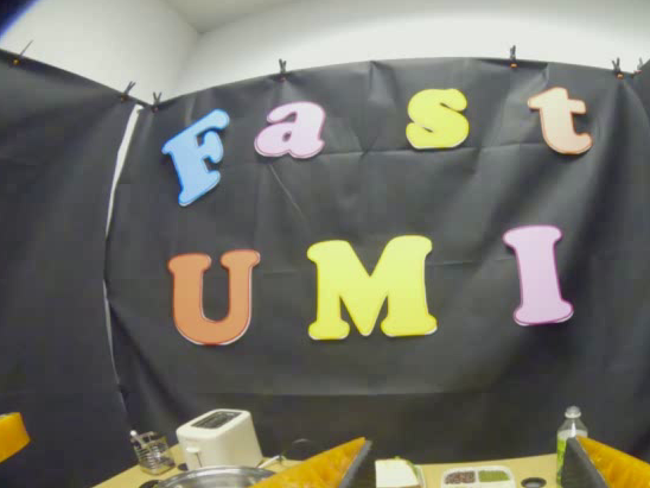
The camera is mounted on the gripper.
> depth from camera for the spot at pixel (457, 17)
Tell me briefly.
That's 1414 mm.
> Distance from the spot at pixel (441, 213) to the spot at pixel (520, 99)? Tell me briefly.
It comes to 574 mm.
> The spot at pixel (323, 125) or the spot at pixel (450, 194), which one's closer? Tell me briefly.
the spot at pixel (450, 194)
